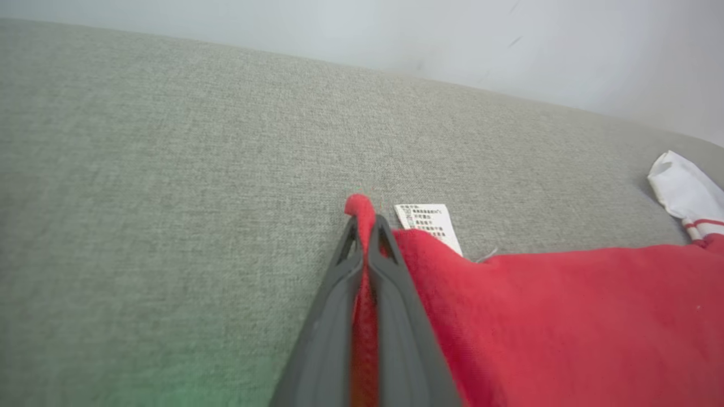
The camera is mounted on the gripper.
(1) Let me know the depth of pixel <122, 85>.
Solution: Roughly 120 mm.
(2) How far away does pixel <307, 259> sit from the point where this was shot?
Solution: Roughly 91 mm.
(3) Depth difference? pixel <414, 18> vs. pixel <271, 171>.
Solution: 201 mm more distance.
(4) please estimate depth for pixel <483, 198>
Solution: I'd say 133 mm.
(5) What's the camera's distance to pixel <182, 220>?
Solution: Depth: 88 mm.
(6) Could you estimate how far pixel <274, 64> is from the camera?
Solution: I'd estimate 163 mm.
